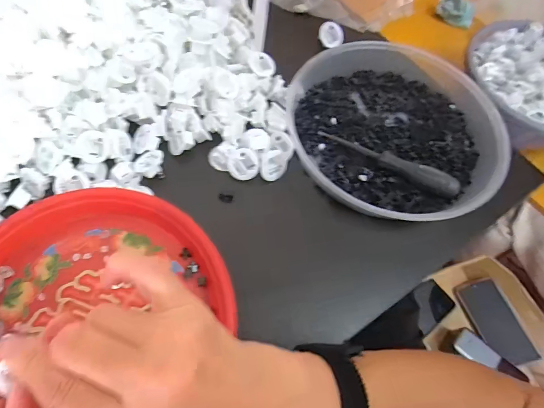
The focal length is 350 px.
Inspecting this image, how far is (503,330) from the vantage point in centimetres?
81.1

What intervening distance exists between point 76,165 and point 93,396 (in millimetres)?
264

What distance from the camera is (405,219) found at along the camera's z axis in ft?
1.14

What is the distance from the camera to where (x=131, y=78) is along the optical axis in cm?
35.6

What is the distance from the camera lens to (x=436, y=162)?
16.25 inches

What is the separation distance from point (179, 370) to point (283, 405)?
0.07 m

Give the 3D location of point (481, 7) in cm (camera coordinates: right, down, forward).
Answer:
(55.8, -53.7, 105.7)

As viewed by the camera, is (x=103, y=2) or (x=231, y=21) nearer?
(x=103, y=2)

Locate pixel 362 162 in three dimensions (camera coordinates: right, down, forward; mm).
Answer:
(94, -45, 401)

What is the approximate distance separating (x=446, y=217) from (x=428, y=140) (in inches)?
4.32

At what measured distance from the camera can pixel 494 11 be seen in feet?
3.38

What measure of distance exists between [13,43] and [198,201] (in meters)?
0.24

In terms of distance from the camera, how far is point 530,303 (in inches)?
30.30

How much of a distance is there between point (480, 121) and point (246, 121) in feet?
0.86

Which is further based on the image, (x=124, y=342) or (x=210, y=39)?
(x=210, y=39)

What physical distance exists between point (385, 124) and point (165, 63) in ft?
0.86

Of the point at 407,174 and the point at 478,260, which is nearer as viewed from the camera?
the point at 407,174

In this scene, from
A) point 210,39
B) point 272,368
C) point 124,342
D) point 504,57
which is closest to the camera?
point 124,342

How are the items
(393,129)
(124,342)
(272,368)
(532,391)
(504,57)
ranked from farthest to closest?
(504,57)
(393,129)
(532,391)
(272,368)
(124,342)

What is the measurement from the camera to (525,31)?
0.82m

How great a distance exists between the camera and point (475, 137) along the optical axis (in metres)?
0.44

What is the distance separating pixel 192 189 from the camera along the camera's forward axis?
386 mm

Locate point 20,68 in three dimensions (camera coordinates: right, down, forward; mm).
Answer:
(-248, -133, 309)
